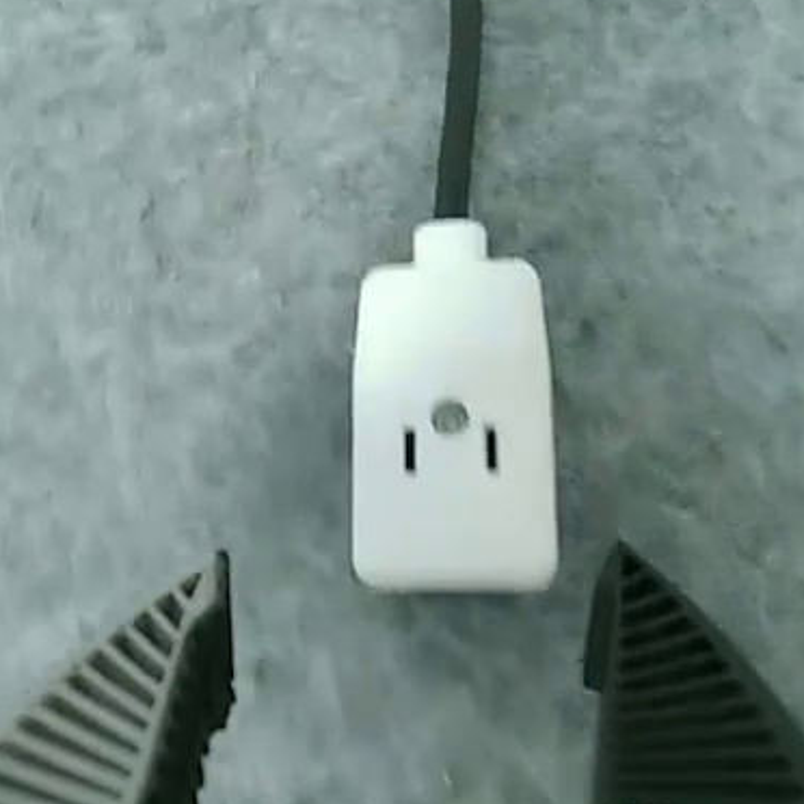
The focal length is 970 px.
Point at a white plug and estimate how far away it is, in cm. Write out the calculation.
Position in the image: (454, 472)
Opposite edges: (454, 219), (454, 588)
Size in the image = 588 − 219 = 369 px
True size ≈ 5.6 cm
Depth = focal length × true size ÷ size in the image = 970 × 5.6 ÷ 369 = 14.7 cm
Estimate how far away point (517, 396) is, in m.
0.142
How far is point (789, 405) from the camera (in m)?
0.153
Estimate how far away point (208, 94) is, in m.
0.182
